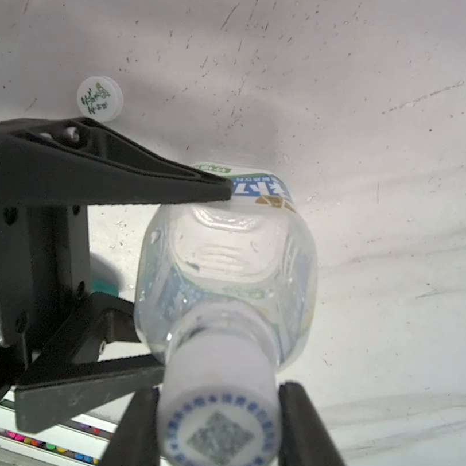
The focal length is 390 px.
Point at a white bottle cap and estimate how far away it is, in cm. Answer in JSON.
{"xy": [97, 92], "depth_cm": 26.8}
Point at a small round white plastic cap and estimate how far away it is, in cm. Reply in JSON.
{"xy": [220, 396], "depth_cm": 8.1}
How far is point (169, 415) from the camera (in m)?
0.083
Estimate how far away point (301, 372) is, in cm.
31.4
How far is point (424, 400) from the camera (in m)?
0.311
